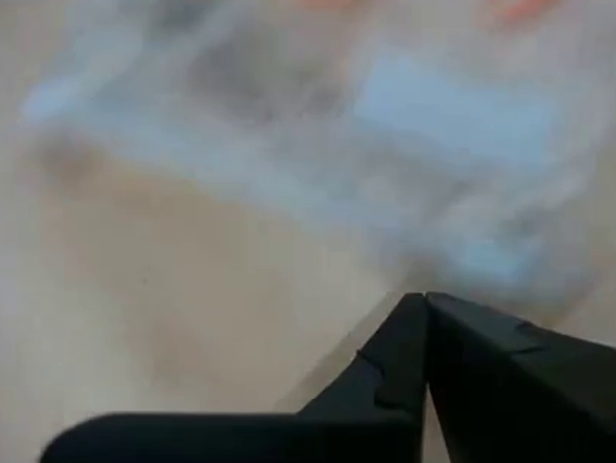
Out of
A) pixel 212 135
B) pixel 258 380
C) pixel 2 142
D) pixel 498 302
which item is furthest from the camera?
pixel 2 142

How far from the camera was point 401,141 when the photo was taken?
12.1 centimetres

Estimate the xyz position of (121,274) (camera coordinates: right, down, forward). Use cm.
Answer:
(-5.3, 1.2, 14.9)

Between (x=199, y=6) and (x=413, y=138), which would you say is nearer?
(x=413, y=138)

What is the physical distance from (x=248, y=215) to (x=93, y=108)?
71mm

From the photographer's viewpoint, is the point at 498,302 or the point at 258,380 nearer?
the point at 498,302

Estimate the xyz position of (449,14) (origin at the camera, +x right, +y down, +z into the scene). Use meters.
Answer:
(0.037, -0.057, 0.123)

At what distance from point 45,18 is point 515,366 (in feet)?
0.65

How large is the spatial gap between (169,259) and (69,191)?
46 millimetres

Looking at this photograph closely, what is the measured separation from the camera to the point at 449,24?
12.2 cm

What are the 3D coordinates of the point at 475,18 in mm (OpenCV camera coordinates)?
(43, -55, 119)

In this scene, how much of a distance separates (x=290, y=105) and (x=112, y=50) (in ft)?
0.23

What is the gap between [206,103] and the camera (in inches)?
5.87

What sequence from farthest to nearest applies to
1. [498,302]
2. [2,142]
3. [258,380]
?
1. [2,142]
2. [258,380]
3. [498,302]

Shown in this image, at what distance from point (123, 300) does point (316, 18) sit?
0.10 m

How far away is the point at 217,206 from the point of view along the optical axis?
14.0 cm

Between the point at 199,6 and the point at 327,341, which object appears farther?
the point at 199,6

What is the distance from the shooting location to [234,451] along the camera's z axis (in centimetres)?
3.6

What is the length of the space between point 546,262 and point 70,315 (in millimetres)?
134

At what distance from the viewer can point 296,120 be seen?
135 mm

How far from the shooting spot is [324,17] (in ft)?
0.45

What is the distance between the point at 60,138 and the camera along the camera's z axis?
6.72 inches

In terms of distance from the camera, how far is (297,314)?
0.406 ft
